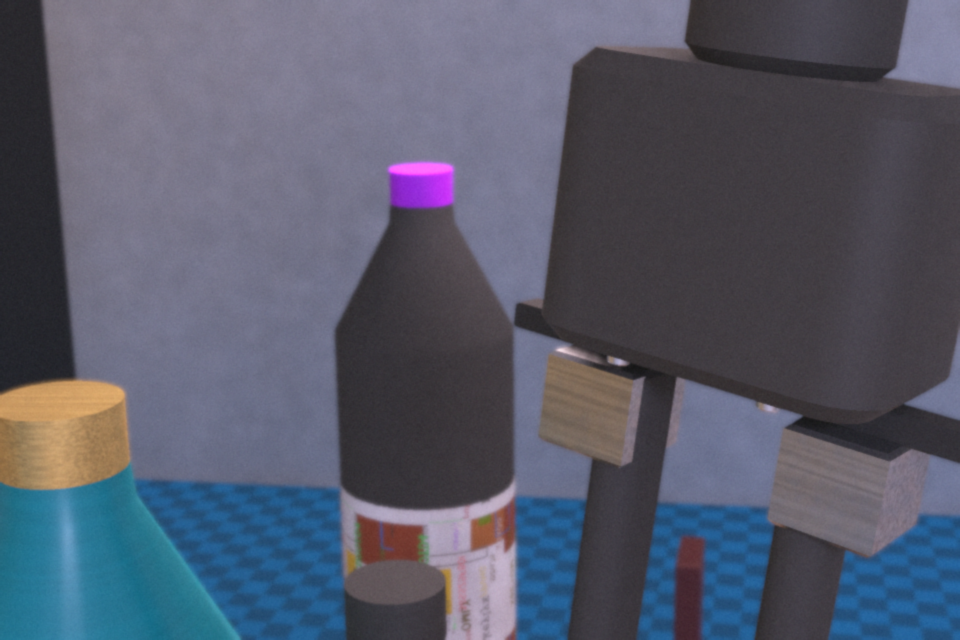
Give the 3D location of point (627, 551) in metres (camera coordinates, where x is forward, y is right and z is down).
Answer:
(0.306, 0.033, 0.052)

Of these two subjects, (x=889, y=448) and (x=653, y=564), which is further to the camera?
(x=653, y=564)

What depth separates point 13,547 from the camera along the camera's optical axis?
30.5cm

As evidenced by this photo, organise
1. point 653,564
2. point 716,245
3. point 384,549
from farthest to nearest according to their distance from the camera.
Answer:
point 653,564
point 384,549
point 716,245

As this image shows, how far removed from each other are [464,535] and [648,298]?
40.7cm

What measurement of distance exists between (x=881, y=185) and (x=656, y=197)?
44 mm

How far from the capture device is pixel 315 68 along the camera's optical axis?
3.167 meters

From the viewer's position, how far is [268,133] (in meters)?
3.222

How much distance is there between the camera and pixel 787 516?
10.72 inches

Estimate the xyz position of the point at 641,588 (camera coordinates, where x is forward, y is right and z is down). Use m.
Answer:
(0.316, 0.037, 0.062)

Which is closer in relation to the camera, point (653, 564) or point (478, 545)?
point (478, 545)

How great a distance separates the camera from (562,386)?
0.989ft

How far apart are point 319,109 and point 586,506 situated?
116.48 inches

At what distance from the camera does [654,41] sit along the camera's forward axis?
304.1 cm

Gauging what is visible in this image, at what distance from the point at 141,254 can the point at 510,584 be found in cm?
280.0

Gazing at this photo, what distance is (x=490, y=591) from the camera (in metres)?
0.675

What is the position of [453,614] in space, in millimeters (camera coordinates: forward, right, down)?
(666, -13, 143)

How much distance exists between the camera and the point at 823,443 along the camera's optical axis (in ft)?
0.870

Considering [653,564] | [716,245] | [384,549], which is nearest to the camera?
[716,245]

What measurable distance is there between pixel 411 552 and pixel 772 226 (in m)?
0.435

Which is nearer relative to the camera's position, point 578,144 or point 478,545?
point 578,144

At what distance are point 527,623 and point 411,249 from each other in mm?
2172

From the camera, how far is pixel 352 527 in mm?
673
